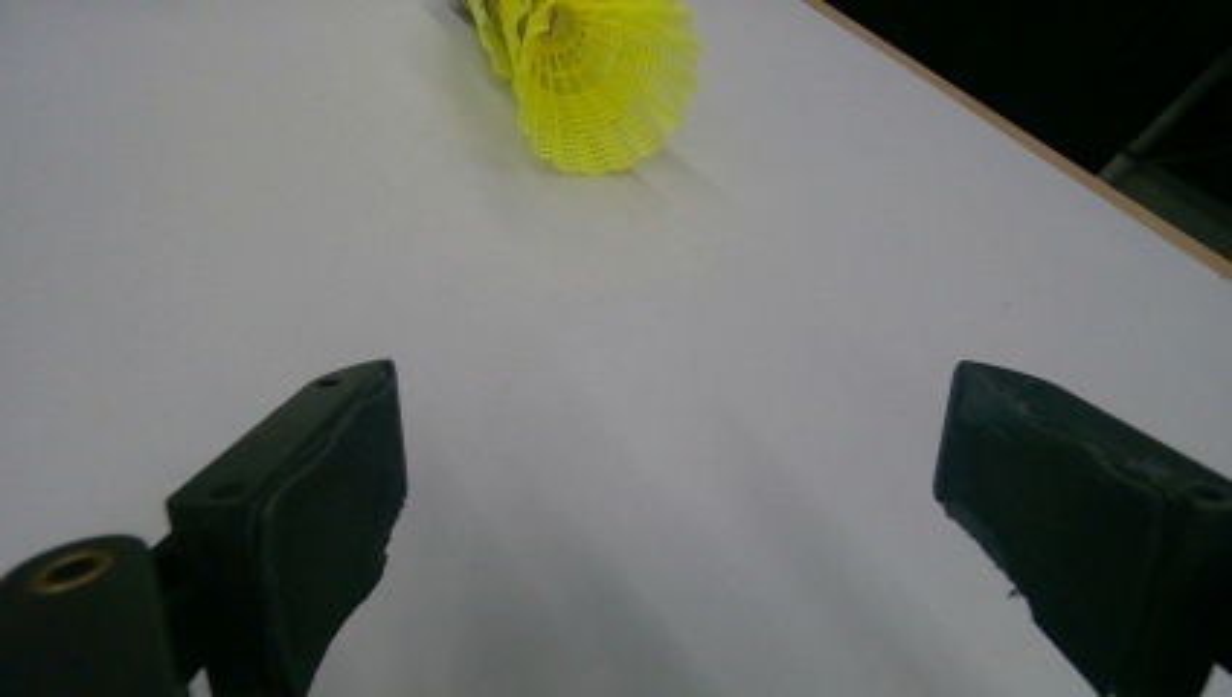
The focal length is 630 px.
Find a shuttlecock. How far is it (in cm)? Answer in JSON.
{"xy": [594, 65], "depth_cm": 23.3}
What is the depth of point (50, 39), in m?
0.19
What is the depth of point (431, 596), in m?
0.12
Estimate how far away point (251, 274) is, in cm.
15.6
